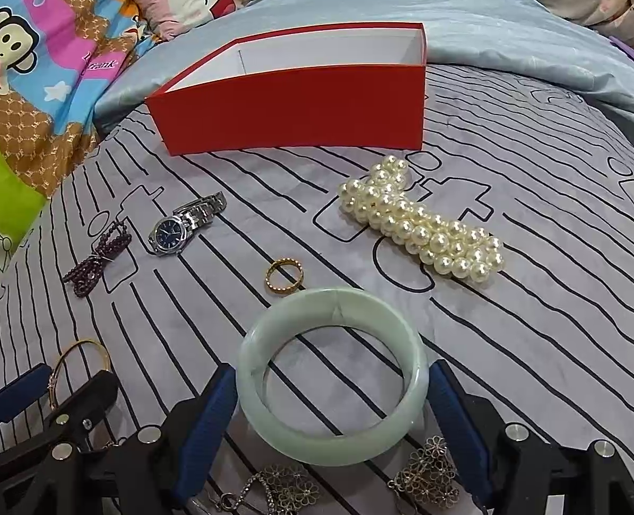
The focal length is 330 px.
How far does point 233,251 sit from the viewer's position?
191mm

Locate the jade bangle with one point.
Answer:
(331, 376)

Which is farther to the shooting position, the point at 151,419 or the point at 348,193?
the point at 348,193

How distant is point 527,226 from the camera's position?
161mm

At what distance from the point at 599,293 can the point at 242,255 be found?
0.204 m

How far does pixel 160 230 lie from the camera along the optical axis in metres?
0.201

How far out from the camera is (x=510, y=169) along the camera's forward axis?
19.6cm

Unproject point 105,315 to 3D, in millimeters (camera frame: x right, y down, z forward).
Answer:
(-136, 34, 177)

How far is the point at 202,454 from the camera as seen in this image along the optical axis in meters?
0.076

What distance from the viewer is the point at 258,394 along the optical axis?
4.47 inches

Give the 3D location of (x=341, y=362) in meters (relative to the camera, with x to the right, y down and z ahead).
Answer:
(0.011, 0.045, 0.137)

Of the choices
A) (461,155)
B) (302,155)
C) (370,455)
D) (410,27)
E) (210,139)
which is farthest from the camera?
(410,27)

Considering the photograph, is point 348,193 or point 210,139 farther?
point 210,139

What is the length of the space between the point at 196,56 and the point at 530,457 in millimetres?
613

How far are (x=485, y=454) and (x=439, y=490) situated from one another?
0.052 metres

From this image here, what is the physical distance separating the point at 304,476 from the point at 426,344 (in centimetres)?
7.6

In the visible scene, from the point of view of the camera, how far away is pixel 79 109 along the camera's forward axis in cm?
42.9

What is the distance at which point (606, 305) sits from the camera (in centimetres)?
12.2
